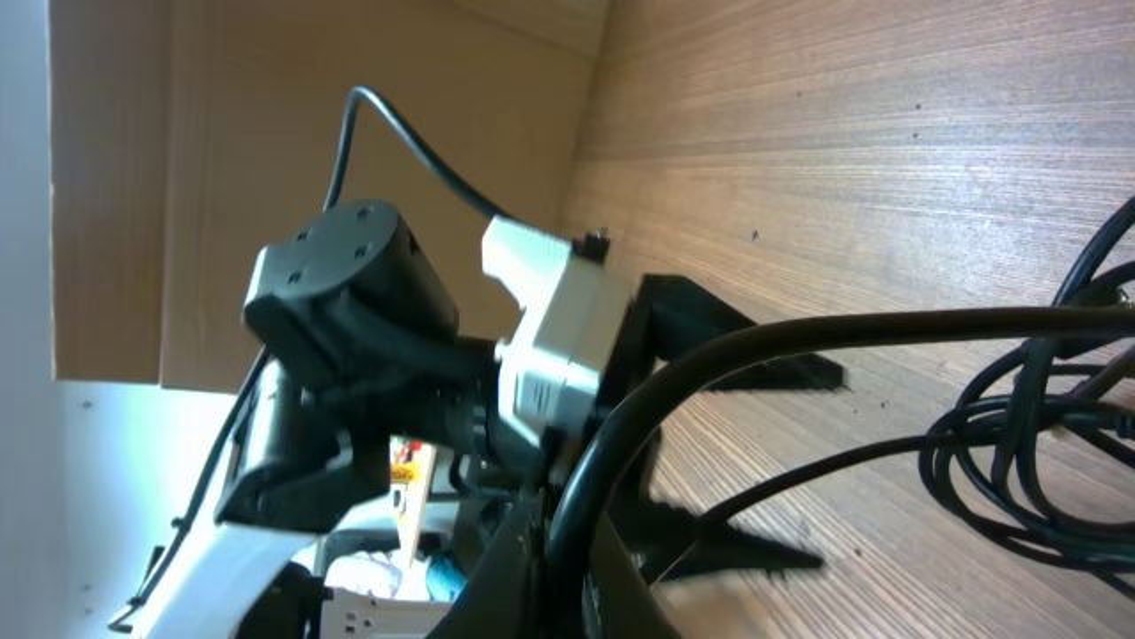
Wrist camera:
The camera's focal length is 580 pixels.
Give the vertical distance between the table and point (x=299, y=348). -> 15.1 inches.
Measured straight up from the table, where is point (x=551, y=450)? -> 11.6 inches.
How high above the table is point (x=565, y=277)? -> 12.3 inches.
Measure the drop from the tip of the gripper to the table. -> 13.3 inches.
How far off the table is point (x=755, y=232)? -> 0.0 inches.
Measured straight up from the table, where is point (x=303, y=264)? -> 15.2 inches.
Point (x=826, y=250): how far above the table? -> 0.0 inches.
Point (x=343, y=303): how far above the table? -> 14.6 inches.
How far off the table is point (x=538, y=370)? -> 12.6 inches.
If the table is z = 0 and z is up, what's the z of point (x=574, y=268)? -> 12.2 inches.
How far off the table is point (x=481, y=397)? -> 12.2 inches.
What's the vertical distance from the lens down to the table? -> 15.0 inches.
